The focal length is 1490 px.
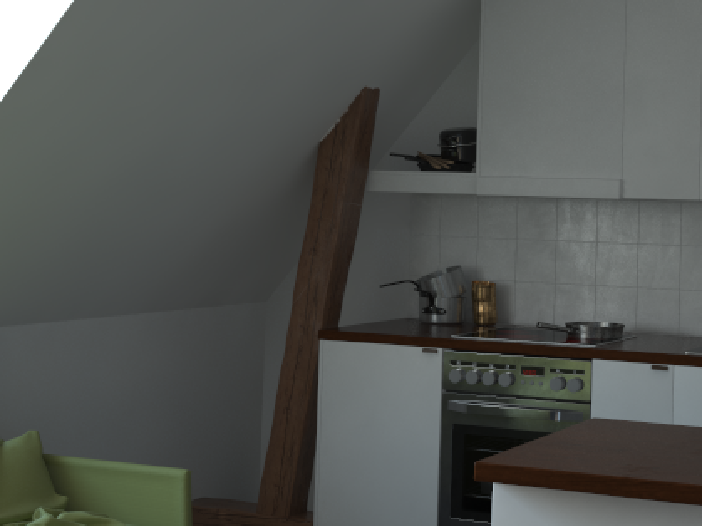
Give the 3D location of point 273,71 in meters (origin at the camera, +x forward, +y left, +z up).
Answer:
(5.25, 0.27, 0.68)

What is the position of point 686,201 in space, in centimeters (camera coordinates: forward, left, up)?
(586, -134, 24)

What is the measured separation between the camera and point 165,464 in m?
6.19

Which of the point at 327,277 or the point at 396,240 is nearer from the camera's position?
the point at 327,277

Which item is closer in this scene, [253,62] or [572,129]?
[253,62]

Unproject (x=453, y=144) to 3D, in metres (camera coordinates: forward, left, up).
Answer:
(6.05, -0.42, 0.48)

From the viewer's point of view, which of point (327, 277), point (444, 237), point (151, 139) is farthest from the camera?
point (444, 237)

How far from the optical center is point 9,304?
17.1 feet

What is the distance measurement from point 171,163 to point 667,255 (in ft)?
6.65

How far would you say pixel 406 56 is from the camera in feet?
19.4

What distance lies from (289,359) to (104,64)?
187 cm

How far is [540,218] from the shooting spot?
6.16 meters

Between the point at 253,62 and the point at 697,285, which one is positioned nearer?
the point at 253,62

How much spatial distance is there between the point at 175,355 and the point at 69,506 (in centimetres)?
152

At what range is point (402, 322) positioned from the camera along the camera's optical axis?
20.4 ft

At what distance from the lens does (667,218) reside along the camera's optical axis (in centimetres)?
590

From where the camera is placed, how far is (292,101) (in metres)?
5.52

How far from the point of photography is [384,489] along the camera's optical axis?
570 centimetres

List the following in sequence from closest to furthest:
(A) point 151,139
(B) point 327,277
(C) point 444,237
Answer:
(A) point 151,139 < (B) point 327,277 < (C) point 444,237

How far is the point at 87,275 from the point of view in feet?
17.9

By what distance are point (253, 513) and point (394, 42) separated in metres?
1.96

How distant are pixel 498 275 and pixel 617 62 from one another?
3.82ft

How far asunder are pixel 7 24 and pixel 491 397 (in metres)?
2.24
